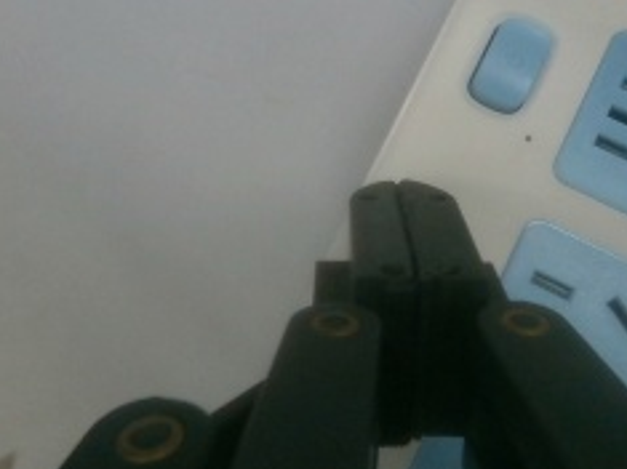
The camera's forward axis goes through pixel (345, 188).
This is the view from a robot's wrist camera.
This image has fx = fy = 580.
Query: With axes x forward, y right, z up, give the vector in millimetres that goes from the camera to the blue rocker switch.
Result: (115, 33, 25)
